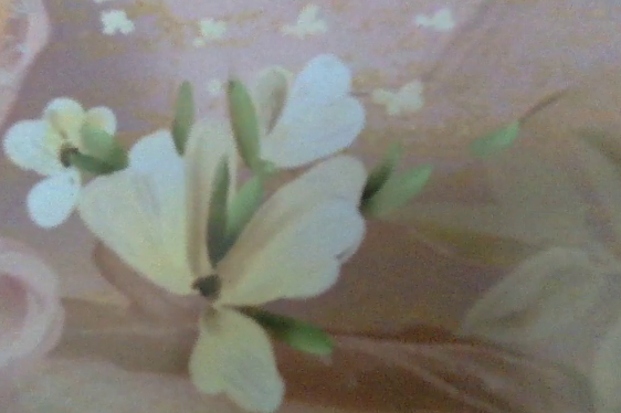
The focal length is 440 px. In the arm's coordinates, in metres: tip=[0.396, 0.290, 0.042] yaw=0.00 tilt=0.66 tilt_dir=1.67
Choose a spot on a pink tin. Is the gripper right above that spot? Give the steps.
Pink tin: at (265, 231)
Spot straight below the gripper: (288, 383)
Error right in the picture: about 0.002 m
Error up in the picture: about 0.023 m
Picture right, in the arm's axes = (cos(yaw), sin(yaw)) = (cos(0.00), sin(0.00)) = (1.000, 0.000)
Picture up, in the arm's axes = (-sin(yaw), cos(yaw)) = (0.000, 1.000)
Move = error right * picture right + error up * picture up = 0.002 * (1.000, 0.000) + 0.023 * (0.000, 1.000) = (0.002, 0.023) m
Target = tip + move = (0.396, 0.290) + (0.002, 0.023) = (0.398, 0.313) m
Length of the move = sqrt(0.002^2 + 0.023^2) = 0.023 m
Lined up (within 0.02 m)? 0.023 >= 0.02, so no
